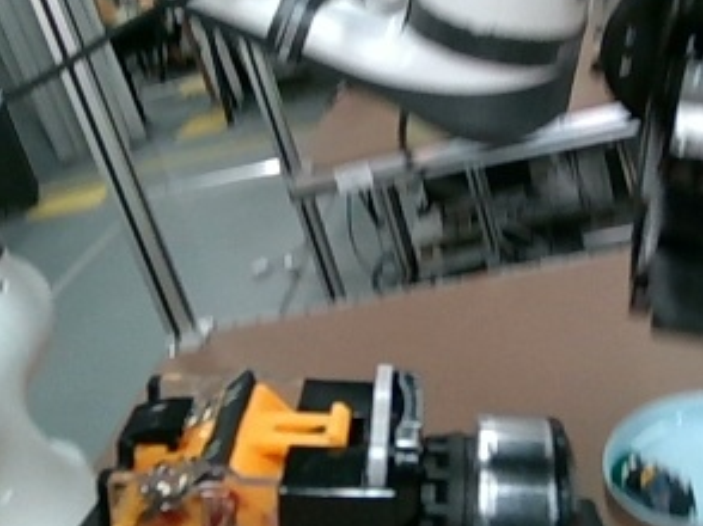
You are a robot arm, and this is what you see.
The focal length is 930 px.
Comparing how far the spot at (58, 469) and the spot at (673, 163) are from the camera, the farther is the spot at (58, 469).
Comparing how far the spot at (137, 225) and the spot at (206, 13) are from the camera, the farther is the spot at (137, 225).
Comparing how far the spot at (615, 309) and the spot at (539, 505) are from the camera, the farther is the spot at (615, 309).
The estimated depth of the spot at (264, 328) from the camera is 1407 millimetres.
